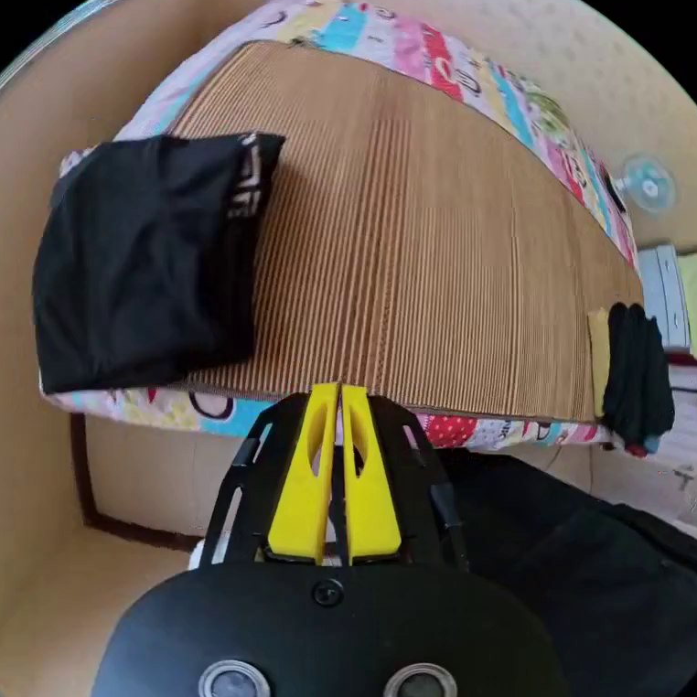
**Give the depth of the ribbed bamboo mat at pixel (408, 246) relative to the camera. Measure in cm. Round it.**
It's about 43 cm away.

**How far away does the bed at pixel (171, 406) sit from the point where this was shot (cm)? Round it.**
Somewhere near 31 cm.

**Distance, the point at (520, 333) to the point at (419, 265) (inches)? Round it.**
About 11 in.

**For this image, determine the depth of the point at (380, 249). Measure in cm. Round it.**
The camera is 42 cm from the point at (380, 249).

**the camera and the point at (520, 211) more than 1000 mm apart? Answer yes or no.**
no

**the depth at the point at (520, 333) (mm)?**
It's roughly 500 mm from the lens.

